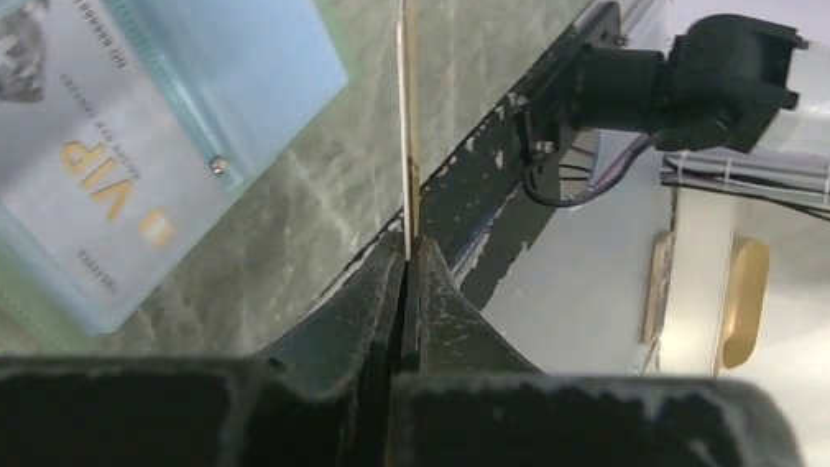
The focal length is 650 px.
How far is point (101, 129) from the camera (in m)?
0.186
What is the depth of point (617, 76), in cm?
47.0
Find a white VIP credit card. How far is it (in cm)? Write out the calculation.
Location: (43, 101)
Edges: (1, 206), (164, 97)
Size in pixels = √((164 - 1)² + (206 - 97)²) = 196 px
Real size ≈ 5.6 cm
Depth = focal length × real size / size in pixels = 650 × 5.6 / 196 = 18.6 cm
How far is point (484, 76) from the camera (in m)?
0.395
